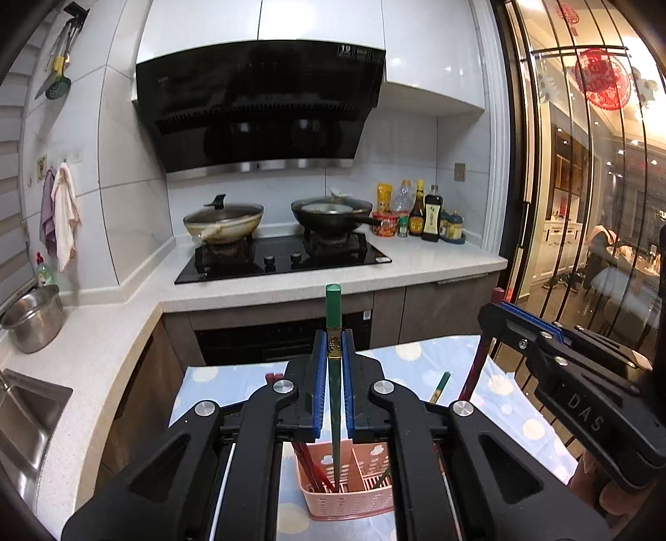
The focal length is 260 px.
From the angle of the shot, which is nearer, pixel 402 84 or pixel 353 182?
pixel 402 84

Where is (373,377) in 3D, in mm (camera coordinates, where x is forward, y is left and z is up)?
(85, -14, -38)

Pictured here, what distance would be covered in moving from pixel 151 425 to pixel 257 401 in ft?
2.155

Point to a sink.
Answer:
(26,412)

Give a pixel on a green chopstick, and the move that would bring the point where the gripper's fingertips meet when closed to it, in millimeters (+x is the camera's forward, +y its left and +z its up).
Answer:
(334,304), offset (-19, 0, 20)

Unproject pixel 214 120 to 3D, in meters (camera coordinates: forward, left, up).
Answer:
(0.796, 0.464, 0.583)

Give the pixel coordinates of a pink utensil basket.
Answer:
(353, 499)

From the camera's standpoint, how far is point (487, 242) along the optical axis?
1.022m

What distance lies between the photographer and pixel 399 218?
1.202 metres

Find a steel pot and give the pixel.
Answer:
(33, 321)

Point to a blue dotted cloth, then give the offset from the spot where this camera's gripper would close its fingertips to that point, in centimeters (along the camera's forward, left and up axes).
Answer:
(512, 394), offset (26.2, -37.4, -22.6)

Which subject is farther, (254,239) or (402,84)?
(254,239)

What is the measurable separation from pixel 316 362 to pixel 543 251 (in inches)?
126.54

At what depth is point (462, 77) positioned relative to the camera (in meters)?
0.772

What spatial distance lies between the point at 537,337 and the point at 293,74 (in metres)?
0.930

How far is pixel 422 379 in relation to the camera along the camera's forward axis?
0.470m

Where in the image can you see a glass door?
[583, 209]

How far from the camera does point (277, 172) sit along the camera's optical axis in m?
1.129

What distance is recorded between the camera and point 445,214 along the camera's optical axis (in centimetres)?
117.8

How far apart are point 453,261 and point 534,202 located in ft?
1.462

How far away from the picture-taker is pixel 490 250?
1013 millimetres

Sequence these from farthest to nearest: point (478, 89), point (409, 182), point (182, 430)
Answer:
point (409, 182)
point (478, 89)
point (182, 430)

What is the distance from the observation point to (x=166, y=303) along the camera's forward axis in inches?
24.93
